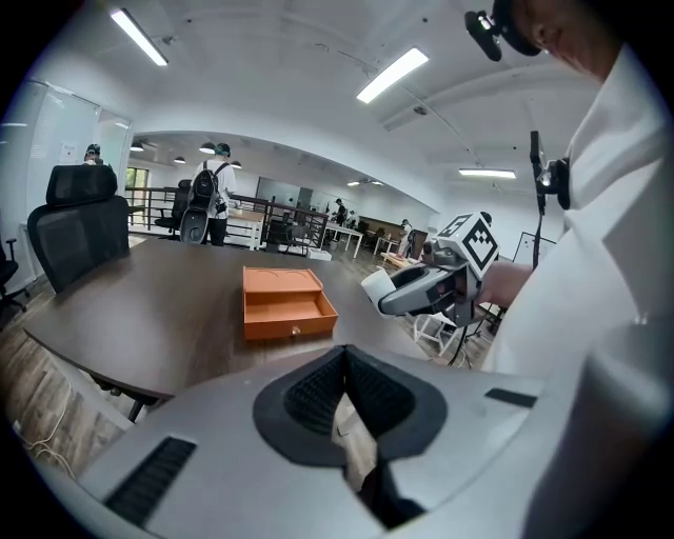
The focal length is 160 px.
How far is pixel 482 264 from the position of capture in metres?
0.165

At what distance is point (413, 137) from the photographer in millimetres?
2932

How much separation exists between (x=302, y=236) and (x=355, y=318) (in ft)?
9.662

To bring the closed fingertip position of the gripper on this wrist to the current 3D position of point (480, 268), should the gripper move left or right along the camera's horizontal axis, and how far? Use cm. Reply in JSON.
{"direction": "right", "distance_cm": 17.3}

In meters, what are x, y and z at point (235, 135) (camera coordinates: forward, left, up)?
(2.211, 2.032, 2.625)

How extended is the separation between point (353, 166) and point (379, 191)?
2.494 metres

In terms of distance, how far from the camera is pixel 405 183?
375.8 cm

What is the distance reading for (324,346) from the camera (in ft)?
1.254

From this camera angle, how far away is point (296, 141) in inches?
102.47

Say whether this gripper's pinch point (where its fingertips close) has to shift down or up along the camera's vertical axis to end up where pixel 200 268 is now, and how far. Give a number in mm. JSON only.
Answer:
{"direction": "up", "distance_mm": 55}

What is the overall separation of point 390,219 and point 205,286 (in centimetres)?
589.5

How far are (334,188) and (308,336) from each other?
545.4 centimetres

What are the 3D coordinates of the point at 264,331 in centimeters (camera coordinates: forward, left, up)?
(33.0, 17.0, -14.1)

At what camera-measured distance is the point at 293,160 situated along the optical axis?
4433 millimetres

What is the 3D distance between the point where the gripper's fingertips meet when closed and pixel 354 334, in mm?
378

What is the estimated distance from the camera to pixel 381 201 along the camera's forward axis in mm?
5415

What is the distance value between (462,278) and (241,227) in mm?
3674

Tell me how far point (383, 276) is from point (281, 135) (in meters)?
3.680

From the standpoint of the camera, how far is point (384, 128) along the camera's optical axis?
9.680 ft

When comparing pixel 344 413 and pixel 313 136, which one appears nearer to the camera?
pixel 344 413

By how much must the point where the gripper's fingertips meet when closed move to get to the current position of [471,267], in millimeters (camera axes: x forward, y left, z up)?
(56, -158, 55)

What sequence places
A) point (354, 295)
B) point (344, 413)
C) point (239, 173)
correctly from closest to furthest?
point (344, 413), point (354, 295), point (239, 173)

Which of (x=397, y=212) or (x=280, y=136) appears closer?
(x=280, y=136)

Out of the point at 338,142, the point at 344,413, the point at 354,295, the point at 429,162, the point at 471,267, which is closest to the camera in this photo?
the point at 471,267

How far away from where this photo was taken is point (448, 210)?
4.237 meters

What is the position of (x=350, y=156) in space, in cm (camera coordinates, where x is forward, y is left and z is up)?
(308.1, -23.6, 251.0)

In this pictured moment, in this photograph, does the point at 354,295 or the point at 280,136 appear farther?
the point at 280,136
